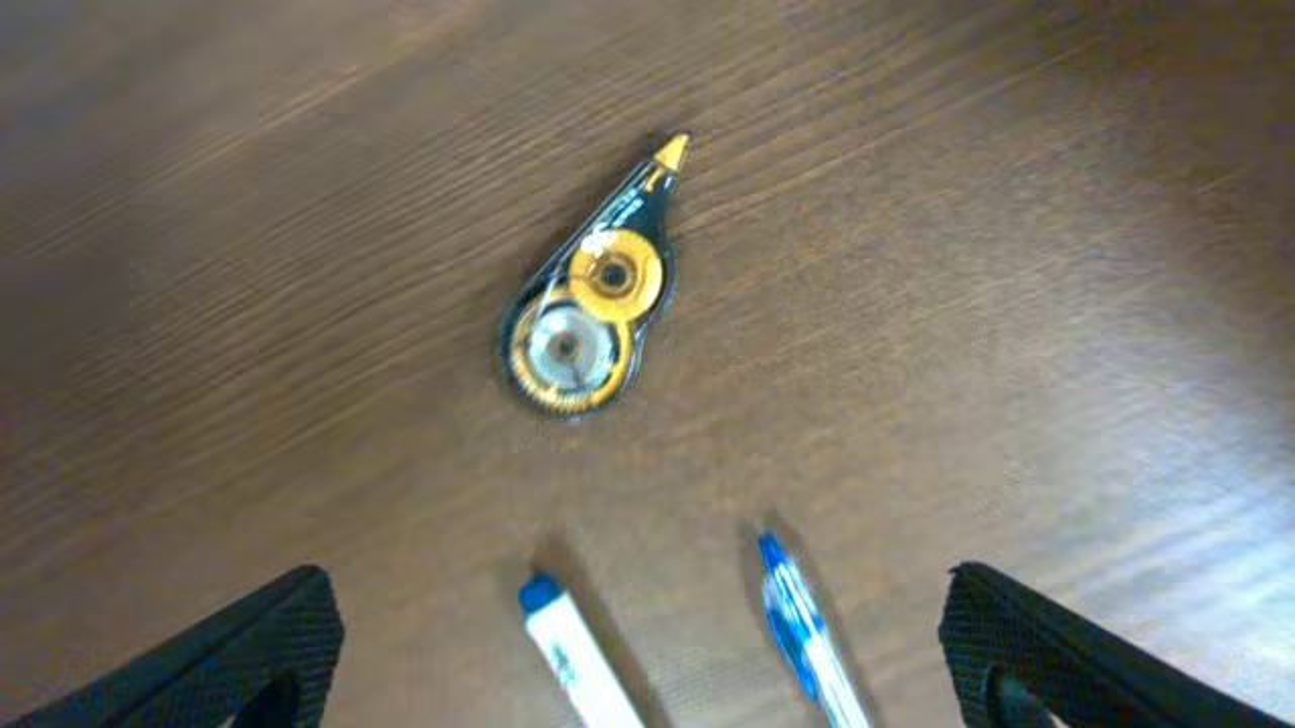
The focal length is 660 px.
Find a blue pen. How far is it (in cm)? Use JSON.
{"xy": [798, 625], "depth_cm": 20.2}
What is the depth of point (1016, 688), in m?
0.08
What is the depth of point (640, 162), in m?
0.20
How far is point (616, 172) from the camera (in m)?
0.22
